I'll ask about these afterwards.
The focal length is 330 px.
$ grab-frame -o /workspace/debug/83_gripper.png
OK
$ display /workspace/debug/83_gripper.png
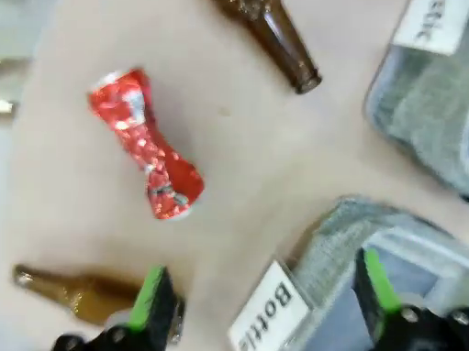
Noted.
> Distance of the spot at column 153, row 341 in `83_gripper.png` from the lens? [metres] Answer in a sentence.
The spot at column 153, row 341 in `83_gripper.png` sits 0.104m from the camera.
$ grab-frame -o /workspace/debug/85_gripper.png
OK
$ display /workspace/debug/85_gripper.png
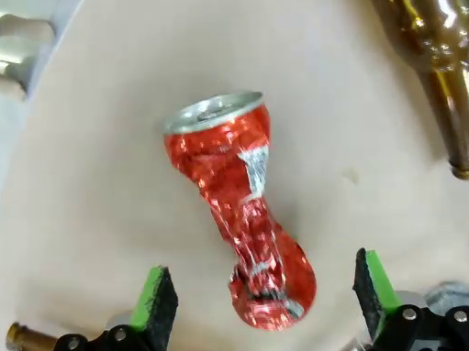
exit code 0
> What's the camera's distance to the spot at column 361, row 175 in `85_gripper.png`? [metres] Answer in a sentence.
The camera's distance to the spot at column 361, row 175 in `85_gripper.png` comes out to 0.196m.
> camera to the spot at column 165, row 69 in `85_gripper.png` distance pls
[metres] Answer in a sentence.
The depth of the spot at column 165, row 69 in `85_gripper.png` is 0.171m.
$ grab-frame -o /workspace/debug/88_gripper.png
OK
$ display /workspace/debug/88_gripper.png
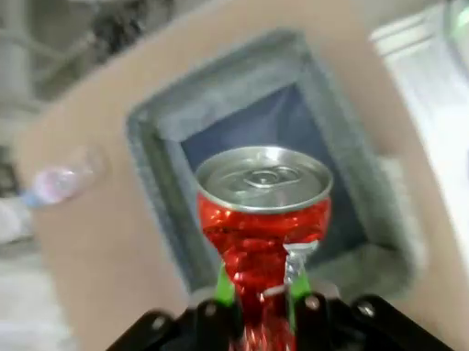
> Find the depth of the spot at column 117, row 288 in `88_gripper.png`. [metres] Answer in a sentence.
The camera sees the spot at column 117, row 288 in `88_gripper.png` at a depth of 0.444m.
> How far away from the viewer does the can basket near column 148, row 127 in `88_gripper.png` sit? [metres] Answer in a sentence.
From where the picture was taken, the can basket near column 148, row 127 in `88_gripper.png` is about 0.381m away.
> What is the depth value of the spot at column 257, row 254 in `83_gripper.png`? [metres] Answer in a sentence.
Relative to the camera, the spot at column 257, row 254 in `83_gripper.png` sits at a depth of 0.330m.
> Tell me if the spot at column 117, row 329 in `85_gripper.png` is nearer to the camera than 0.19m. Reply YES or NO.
YES
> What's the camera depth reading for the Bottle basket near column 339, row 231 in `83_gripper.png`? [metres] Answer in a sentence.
The estimated depth of the Bottle basket near column 339, row 231 in `83_gripper.png` from the camera is 0.284m.
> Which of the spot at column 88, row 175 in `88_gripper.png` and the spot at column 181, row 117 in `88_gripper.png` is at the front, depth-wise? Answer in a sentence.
Checking the spot at column 88, row 175 in `88_gripper.png` against the spot at column 181, row 117 in `88_gripper.png`, the one with less depth is the spot at column 181, row 117 in `88_gripper.png`.
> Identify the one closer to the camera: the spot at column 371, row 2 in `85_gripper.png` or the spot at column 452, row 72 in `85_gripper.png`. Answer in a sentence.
The nearer to the camera, of the spot at column 371, row 2 in `85_gripper.png` and the spot at column 452, row 72 in `85_gripper.png`, is the spot at column 452, row 72 in `85_gripper.png`.
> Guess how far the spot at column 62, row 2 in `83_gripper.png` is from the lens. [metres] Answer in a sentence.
Seen from the camera, the spot at column 62, row 2 in `83_gripper.png` lies at a depth of 0.251m.
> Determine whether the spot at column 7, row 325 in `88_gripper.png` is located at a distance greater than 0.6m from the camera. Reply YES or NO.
NO
